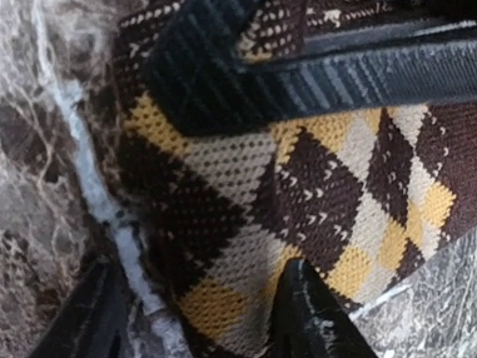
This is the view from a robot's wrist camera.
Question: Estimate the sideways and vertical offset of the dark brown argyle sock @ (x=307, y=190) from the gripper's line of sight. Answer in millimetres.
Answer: The sideways and vertical offset from the gripper's axis to the dark brown argyle sock @ (x=307, y=190) is 23 mm to the right and 37 mm up.

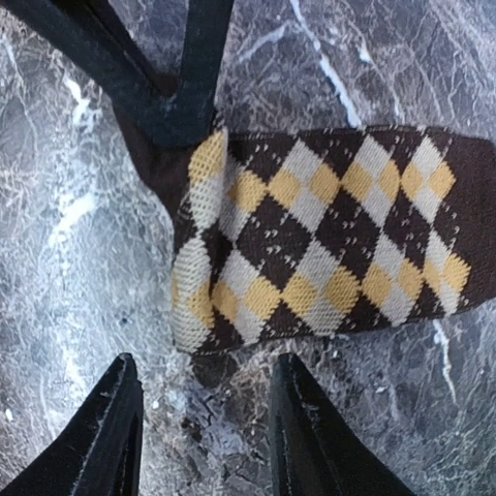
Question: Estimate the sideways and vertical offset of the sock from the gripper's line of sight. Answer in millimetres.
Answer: The sideways and vertical offset from the gripper's axis to the sock is 56 mm to the right and 31 mm up.

